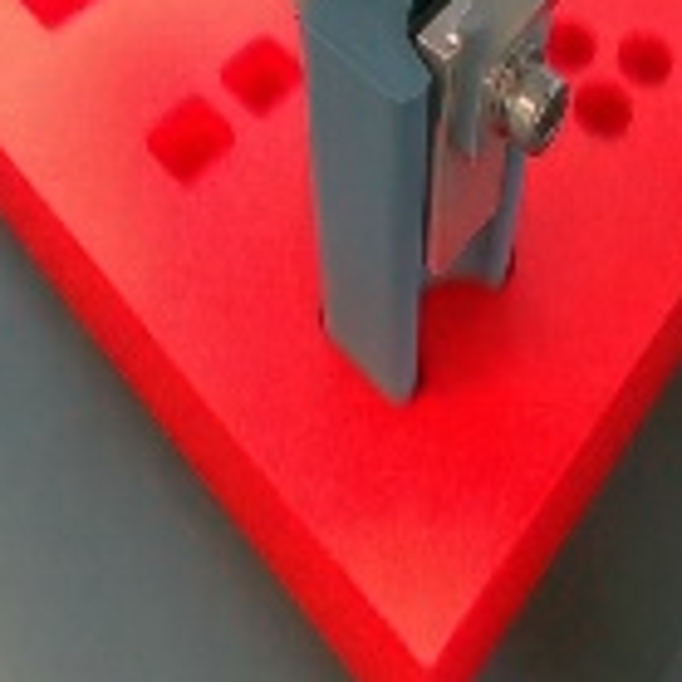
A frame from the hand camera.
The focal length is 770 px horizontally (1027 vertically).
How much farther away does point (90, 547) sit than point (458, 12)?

About 8.7 centimetres

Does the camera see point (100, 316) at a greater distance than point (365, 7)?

Yes

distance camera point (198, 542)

About 20.1 centimetres

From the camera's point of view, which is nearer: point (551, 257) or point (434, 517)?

Point (434, 517)

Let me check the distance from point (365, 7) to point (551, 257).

About 7.3 centimetres

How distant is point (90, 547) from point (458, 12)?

About 14.4 centimetres

